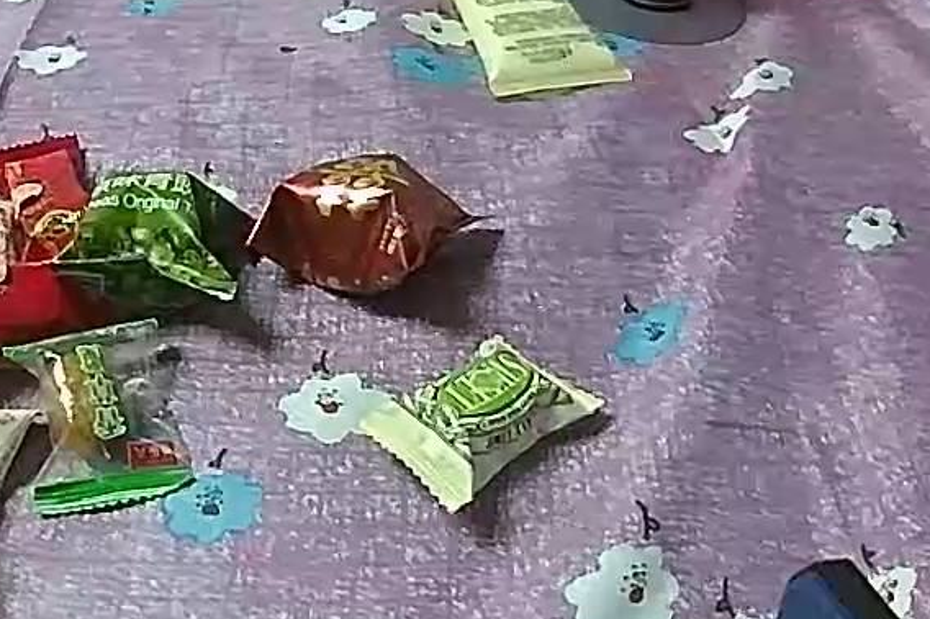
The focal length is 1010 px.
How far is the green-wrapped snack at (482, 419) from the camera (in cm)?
23.4
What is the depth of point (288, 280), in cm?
29.0
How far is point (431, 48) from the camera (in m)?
0.368
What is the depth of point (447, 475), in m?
0.219
